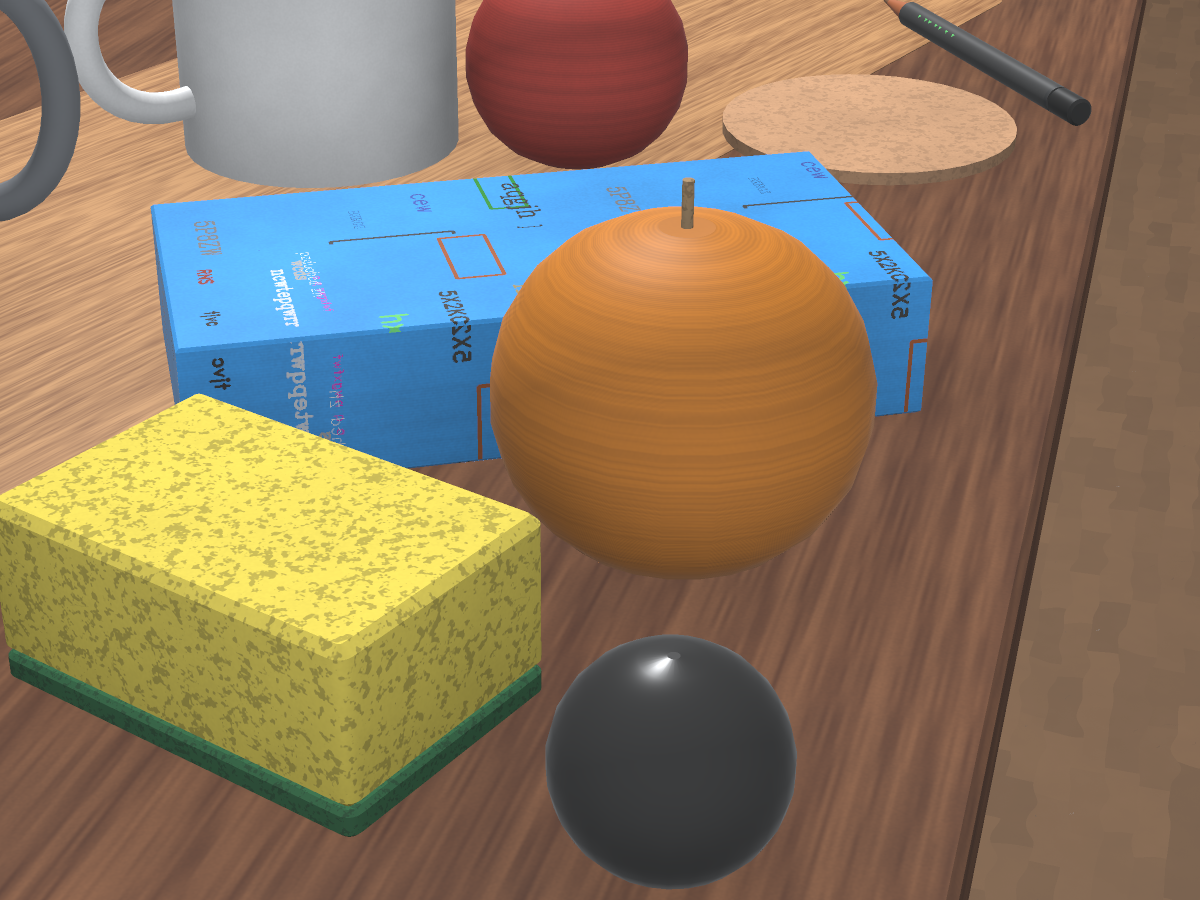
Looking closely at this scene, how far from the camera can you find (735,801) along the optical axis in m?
0.342

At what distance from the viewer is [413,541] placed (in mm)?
387

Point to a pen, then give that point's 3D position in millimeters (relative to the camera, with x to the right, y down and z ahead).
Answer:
(993, 62), at (138, -136, 743)

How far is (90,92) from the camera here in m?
0.640

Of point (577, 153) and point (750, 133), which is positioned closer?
point (577, 153)

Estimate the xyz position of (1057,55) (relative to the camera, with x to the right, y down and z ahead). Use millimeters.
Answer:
(168, -145, 775)

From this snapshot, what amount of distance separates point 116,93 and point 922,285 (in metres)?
0.272

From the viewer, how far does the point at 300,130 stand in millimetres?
642

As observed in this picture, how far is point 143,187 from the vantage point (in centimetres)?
65.1

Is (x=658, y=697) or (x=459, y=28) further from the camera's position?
(x=459, y=28)

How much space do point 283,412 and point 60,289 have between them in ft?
0.440

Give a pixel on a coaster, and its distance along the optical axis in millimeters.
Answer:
[873, 127], 692 millimeters

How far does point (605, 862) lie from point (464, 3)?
0.536 metres

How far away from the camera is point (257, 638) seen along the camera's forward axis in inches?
14.41

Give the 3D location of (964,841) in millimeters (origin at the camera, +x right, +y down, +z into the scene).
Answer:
(65, 70, 377)

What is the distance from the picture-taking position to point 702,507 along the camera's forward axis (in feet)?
1.360

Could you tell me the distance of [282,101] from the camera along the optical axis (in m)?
0.639

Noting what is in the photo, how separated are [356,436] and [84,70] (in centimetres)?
21.0

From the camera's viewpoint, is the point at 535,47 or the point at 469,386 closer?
the point at 469,386
